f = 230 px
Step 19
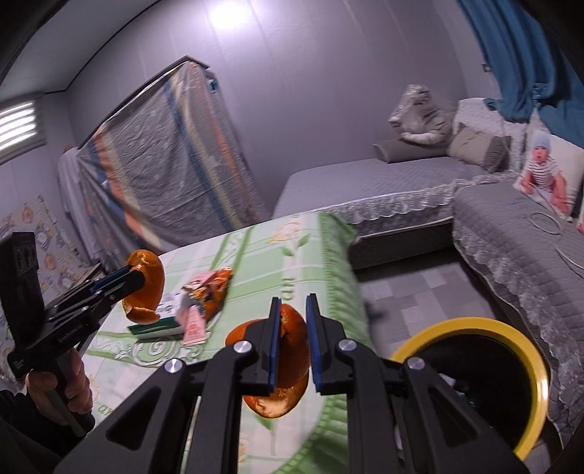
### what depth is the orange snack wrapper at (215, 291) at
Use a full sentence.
The camera sees the orange snack wrapper at (215, 291) at a depth of 430 millimetres.

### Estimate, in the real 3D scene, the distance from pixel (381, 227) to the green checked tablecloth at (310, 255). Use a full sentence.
The vector from pixel (381, 227) to the green checked tablecloth at (310, 255) has a length of 651 millimetres.

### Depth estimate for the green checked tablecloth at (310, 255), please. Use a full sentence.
From where the picture was taken, the green checked tablecloth at (310, 255) is about 485 millimetres away.

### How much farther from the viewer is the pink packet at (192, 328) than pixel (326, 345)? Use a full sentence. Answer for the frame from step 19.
The pink packet at (192, 328) is farther from the camera than pixel (326, 345) by 296 millimetres.

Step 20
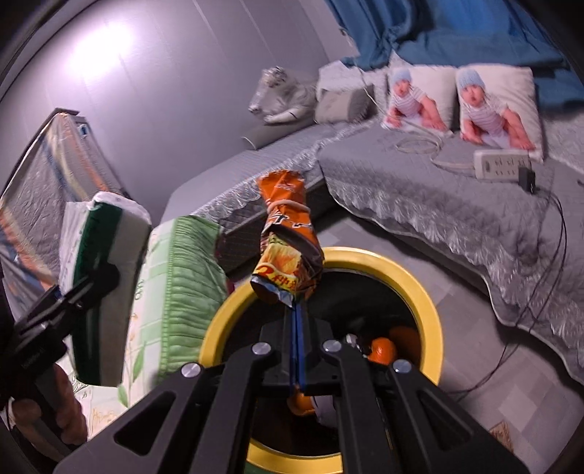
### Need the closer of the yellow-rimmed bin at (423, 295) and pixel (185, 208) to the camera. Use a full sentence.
Out of the yellow-rimmed bin at (423, 295) and pixel (185, 208), closest to the camera is the yellow-rimmed bin at (423, 295).

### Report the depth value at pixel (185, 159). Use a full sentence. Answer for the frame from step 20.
Relative to the camera, pixel (185, 159) sits at a depth of 1665 millimetres.

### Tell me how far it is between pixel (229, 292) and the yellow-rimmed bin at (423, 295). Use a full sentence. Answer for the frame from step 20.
Going straight from pixel (229, 292) to the yellow-rimmed bin at (423, 295) covers 433 millimetres.

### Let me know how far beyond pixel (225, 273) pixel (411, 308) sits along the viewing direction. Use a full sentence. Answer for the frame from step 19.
The depth gap between pixel (225, 273) and the farther pixel (411, 308) is 410 millimetres.

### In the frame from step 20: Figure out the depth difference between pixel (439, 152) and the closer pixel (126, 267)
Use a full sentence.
The camera's distance to pixel (439, 152) is greater than its distance to pixel (126, 267) by 474 millimetres.

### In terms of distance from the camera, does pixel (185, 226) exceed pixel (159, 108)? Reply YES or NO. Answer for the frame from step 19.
YES

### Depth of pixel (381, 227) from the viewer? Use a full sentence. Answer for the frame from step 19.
The photo places pixel (381, 227) at a depth of 1001 millimetres.

